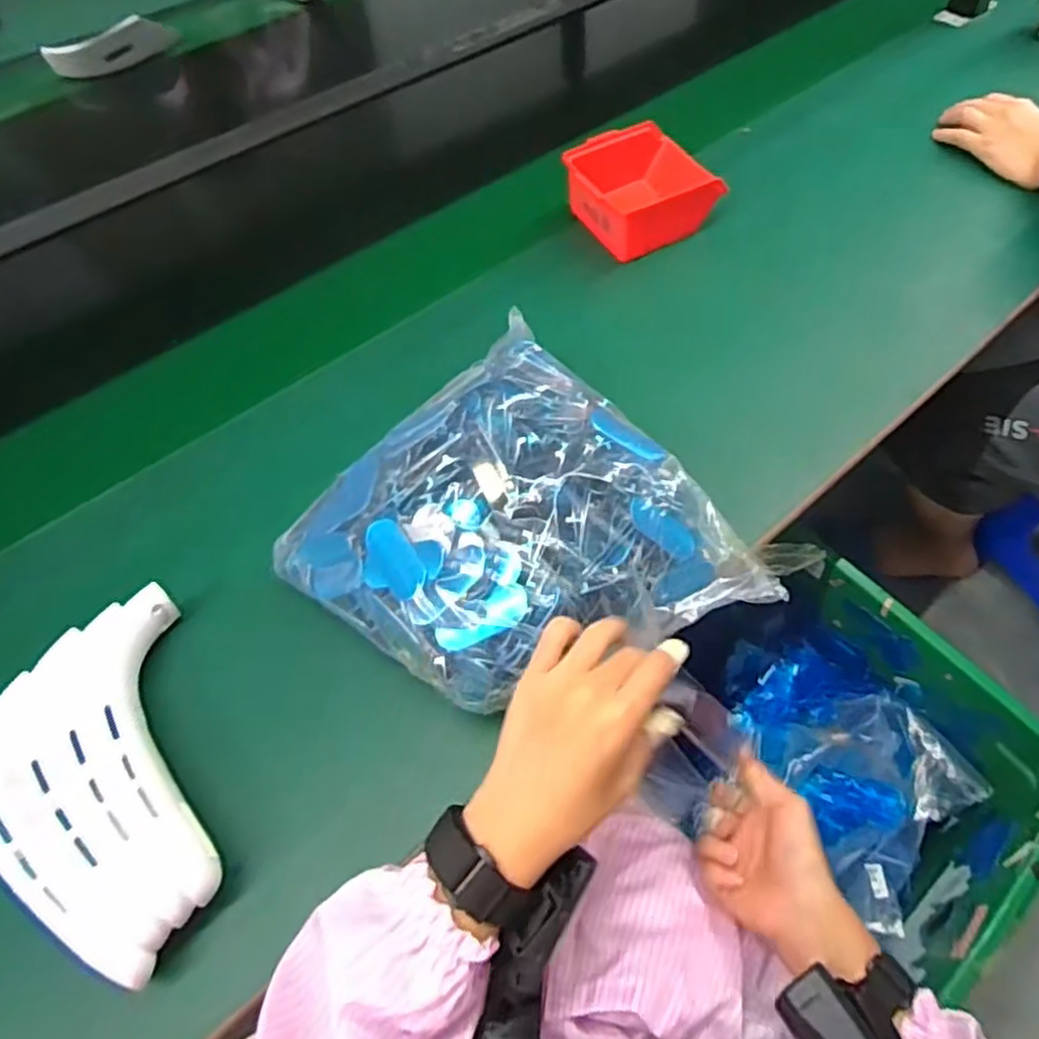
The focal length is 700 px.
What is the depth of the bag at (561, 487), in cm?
47.7
